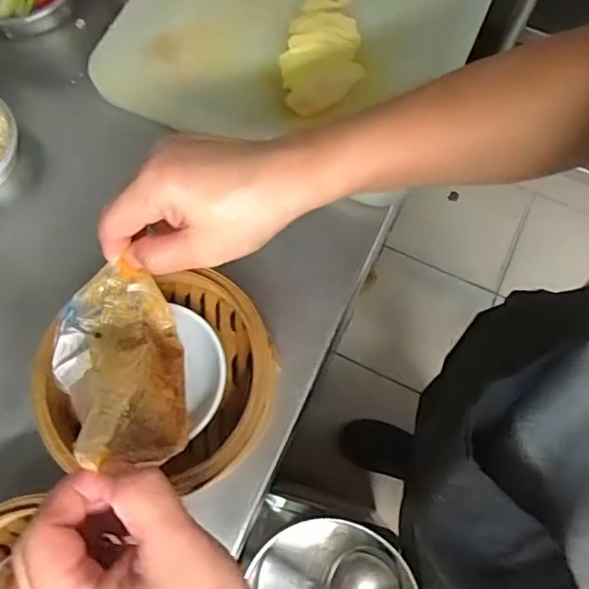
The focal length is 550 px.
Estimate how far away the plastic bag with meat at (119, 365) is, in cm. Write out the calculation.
Endpoints: (117, 260), (136, 465)
Actual size ~ 12.5 cm
Apparent size = sqrt((136 - 117)**2 + (465 - 260)**2) = 206 px
Depth = focal length * actual size / apparent size = 550 * 12.5 / 206 = 33.4 cm
